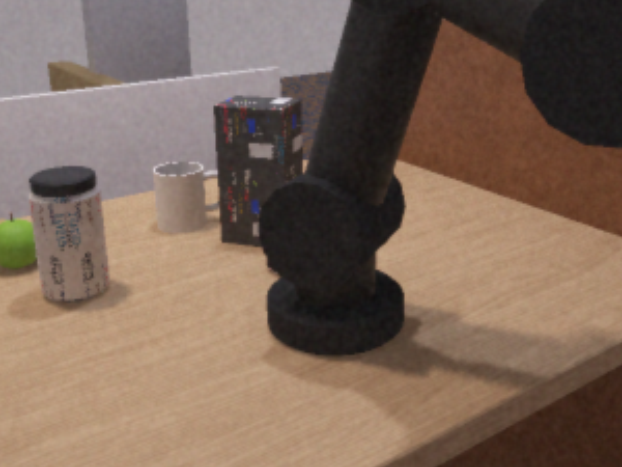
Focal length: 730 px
How do the box located at [253, 158] and the jar located at [69, 233] compare, which is closer to the camera? jar
Calculate the distance from the box located at [253, 158] to the jar located at [69, 233]. (in inches) A rough figure will do. 9
Where along the depth axis is the mug located at [181, 196], counting from the camera? (in inches) A rough figure will do. 38
Estimate the distance from the camera to point [457, 347]. (in inches) A rough figure will do. 27
Let me know the depth of point [185, 142]. (in inches) A rough figure will do. 58
